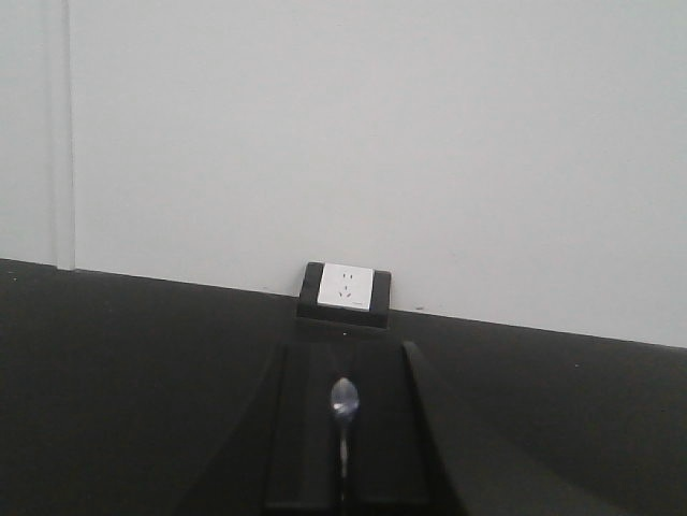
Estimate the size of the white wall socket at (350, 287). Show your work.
Physical size ≈ 8.5 cm
Endpoints: (320, 283), (371, 290)
Apparent size = √((371 − 320)² + (290 − 283)²) = 51 px
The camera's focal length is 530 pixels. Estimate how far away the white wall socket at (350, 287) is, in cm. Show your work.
Distance = focal length × physical size ÷ apparent size = 530 × 8.5 ÷ 51 = 88.3 cm
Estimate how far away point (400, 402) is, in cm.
9.5
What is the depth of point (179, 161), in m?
0.891
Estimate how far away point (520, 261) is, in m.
0.885
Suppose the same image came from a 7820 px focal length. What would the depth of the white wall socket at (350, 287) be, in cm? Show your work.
Distance = focal length × physical size ÷ apparent size = 7820 × 8.5 ÷ 51 = 1303.3 cm
